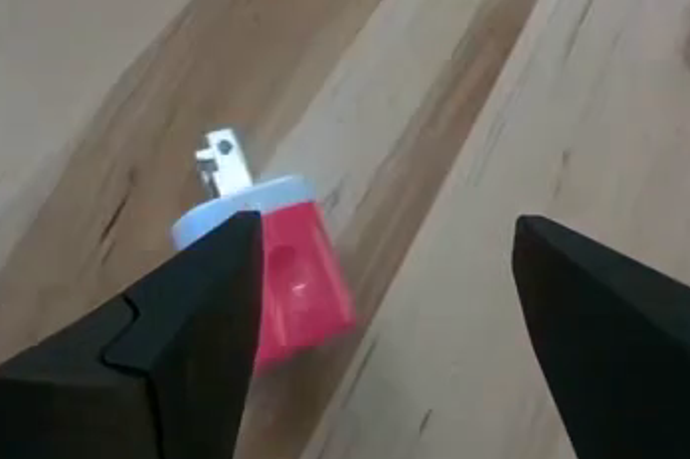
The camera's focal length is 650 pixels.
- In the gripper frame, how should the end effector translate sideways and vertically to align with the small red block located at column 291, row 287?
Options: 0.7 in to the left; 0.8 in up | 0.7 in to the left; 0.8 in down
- 0.7 in to the left; 0.8 in down
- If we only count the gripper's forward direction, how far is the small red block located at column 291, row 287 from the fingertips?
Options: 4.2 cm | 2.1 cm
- 2.1 cm
